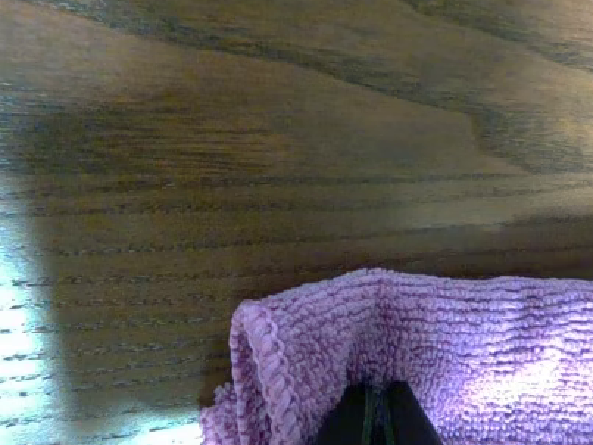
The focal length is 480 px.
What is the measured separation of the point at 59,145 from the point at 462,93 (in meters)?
0.07

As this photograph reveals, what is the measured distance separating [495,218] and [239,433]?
0.209 feet

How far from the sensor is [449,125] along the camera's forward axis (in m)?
0.09

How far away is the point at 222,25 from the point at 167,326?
0.164 feet

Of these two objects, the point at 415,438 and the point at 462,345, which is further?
the point at 462,345

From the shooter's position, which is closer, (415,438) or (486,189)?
(415,438)

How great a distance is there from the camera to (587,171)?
0.10 meters

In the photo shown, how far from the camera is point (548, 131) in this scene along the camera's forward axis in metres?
0.09

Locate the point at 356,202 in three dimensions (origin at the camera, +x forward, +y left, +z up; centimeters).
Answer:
(8.7, -1.1, 0.4)

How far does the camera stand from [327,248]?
88 mm

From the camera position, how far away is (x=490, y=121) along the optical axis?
87 mm

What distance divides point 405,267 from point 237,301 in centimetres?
3.3

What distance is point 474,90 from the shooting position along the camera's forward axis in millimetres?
85

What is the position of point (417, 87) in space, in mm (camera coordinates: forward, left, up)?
(83, -21, 24)

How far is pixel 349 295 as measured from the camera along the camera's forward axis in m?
0.09

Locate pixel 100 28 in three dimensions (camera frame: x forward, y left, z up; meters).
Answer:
(0.072, 0.027, 0.027)

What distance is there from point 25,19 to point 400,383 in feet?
0.27

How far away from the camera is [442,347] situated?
3.50 inches

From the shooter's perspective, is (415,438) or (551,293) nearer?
(415,438)

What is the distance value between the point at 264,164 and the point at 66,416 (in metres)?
0.05

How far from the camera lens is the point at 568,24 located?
85mm
